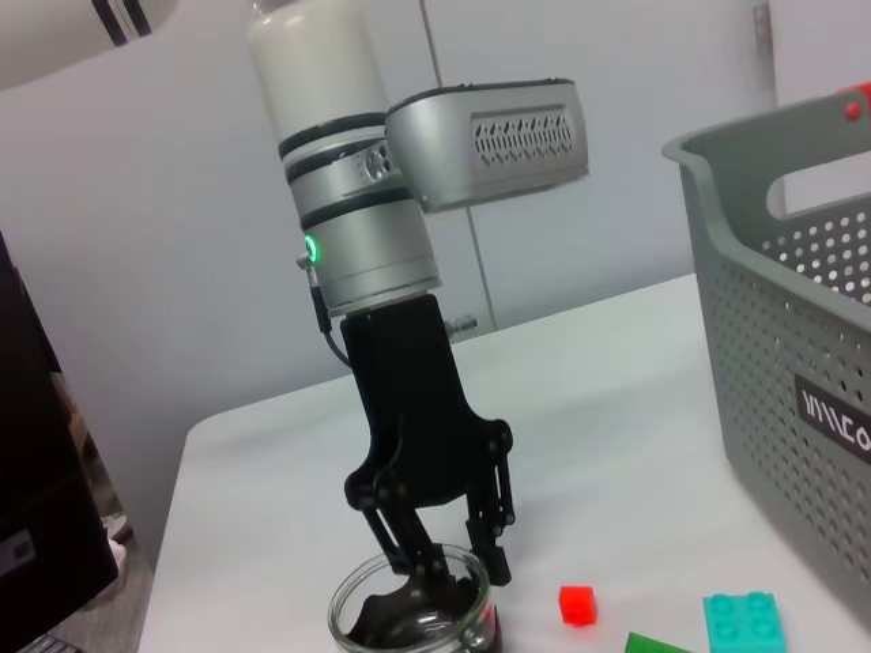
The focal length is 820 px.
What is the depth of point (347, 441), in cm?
65.2
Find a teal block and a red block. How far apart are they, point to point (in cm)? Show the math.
Teal block: pixel (742, 622), depth ~ 37.1 cm
Red block: pixel (576, 599), depth ~ 40.3 cm
Offset across the image ~ 6.9 cm
Depth offset = 40.3 - 37.1 = 3.2 cm
Distance = sqrt(offset across the image**2 + depth offset**2) = sqrt(6.9**2 + 3.2**2) = 7.6 cm
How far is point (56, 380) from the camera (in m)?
0.709
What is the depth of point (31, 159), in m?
0.698
